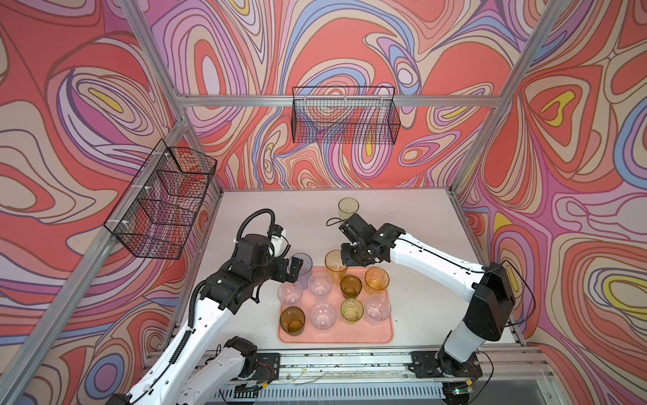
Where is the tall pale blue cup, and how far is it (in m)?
(303, 279), 0.849 m
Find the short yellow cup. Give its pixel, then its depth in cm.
(376, 279), 92.1 cm
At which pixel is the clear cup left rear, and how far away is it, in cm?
(290, 294), 88.4 cm
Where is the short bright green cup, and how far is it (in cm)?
(352, 309), 85.1 cm
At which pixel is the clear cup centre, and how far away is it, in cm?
(377, 307), 85.4 cm
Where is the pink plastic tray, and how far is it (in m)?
(327, 313), 0.831 m
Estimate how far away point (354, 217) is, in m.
0.643
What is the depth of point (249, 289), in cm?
52.4
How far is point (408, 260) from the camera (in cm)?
54.0
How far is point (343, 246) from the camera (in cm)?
73.6
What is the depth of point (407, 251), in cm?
53.5
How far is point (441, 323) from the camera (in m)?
0.833
